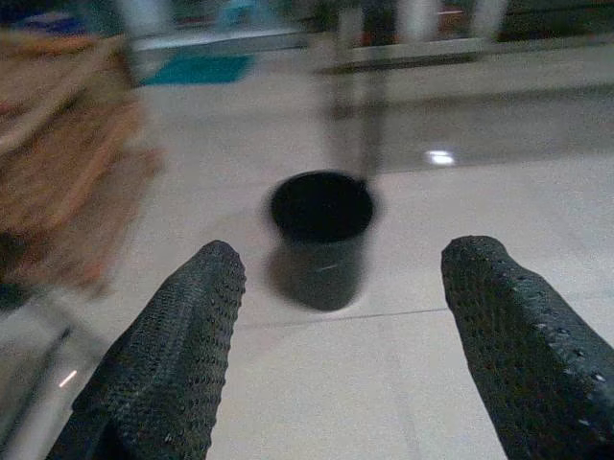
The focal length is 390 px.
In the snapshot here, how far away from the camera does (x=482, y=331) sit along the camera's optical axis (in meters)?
0.084

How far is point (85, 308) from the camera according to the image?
0.964 metres

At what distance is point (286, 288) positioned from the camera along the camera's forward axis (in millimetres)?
987

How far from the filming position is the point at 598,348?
2.54 inches

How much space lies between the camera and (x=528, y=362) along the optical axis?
2.52 inches

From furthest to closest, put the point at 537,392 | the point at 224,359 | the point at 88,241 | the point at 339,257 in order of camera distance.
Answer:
the point at 88,241
the point at 339,257
the point at 224,359
the point at 537,392

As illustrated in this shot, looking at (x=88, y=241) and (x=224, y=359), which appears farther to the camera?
(x=88, y=241)

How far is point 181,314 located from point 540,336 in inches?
2.31

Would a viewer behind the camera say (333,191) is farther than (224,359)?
Yes

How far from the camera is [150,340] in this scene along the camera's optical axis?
6.2 centimetres

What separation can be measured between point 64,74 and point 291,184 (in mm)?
558

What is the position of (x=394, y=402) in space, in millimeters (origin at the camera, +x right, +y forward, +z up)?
(169, 787, -347)

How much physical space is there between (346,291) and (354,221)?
16.5 centimetres

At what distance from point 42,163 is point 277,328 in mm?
711

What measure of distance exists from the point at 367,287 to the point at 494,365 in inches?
36.30

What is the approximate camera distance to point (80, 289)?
100.7cm

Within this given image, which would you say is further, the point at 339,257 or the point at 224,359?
the point at 339,257

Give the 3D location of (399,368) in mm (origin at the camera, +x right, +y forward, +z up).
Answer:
(189, 836, -295)

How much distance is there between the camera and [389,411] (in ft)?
2.546

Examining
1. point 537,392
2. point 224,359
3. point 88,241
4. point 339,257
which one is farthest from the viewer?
point 88,241

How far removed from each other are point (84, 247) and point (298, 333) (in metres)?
0.641

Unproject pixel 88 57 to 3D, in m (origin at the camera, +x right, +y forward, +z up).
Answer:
(-0.536, 0.942, 0.419)

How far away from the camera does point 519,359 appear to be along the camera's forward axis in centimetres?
6.7
